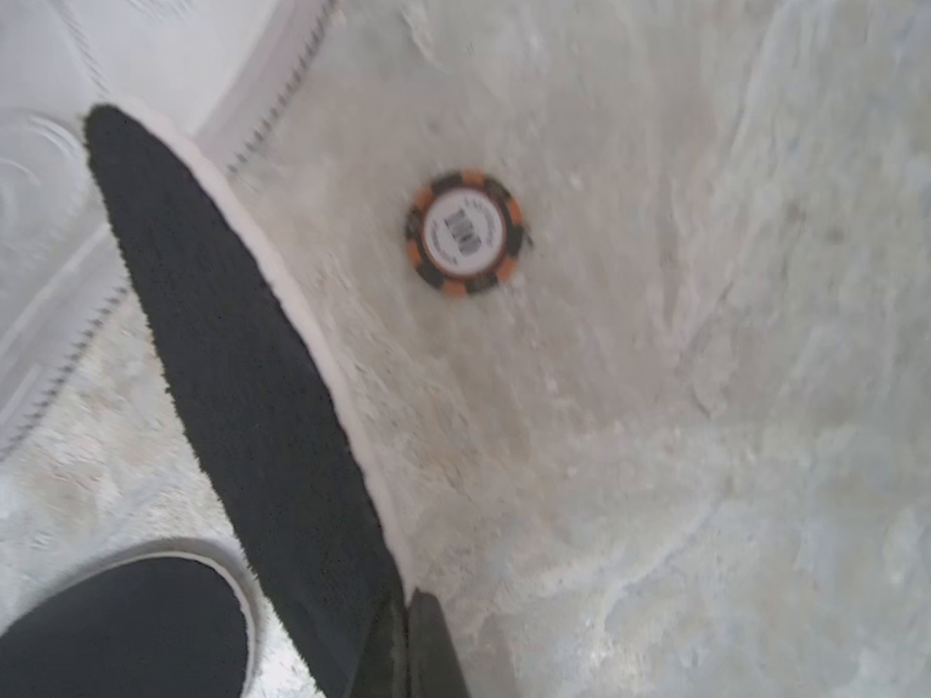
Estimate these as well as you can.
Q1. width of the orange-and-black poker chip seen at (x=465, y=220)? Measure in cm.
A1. About 4.0 cm.

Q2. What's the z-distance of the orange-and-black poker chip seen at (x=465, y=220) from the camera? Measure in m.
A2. 0.194 m or so.

